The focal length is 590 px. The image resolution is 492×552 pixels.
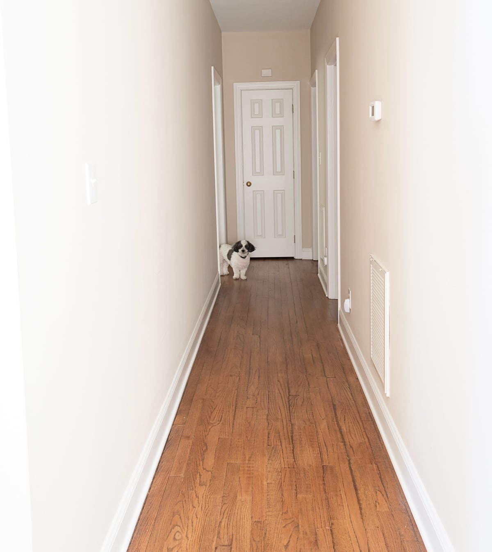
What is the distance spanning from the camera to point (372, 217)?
3055mm

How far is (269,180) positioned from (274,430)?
4.91m

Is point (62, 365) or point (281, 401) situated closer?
point (62, 365)

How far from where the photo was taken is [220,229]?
6.70m

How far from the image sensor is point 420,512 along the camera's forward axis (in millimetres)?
2049

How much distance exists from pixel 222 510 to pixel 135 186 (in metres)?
1.29

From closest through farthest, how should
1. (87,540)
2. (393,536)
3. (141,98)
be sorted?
(87,540) → (393,536) → (141,98)

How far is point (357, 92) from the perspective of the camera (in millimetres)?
3461

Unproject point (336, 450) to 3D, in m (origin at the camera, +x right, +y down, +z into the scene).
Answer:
(0.41, 0.78, 2.62)

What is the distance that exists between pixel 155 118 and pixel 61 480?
184cm

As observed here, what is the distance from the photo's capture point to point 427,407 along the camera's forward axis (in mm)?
2029

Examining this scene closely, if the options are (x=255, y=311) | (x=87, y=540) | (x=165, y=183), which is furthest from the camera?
(x=255, y=311)

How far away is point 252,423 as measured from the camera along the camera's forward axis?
2910mm

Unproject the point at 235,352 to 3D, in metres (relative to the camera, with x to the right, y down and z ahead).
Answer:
(-0.07, 0.52, 4.01)

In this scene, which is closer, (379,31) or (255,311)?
(379,31)

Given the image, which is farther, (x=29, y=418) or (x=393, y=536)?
(x=393, y=536)

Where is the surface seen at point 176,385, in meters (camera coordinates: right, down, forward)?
(-0.38, 0.60, 3.18)

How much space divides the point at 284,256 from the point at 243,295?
1986 mm

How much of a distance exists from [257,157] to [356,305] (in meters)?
3.99

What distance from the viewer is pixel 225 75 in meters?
7.07

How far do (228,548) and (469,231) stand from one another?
4.25ft

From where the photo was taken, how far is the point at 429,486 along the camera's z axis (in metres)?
2.00

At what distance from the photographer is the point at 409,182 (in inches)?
88.2
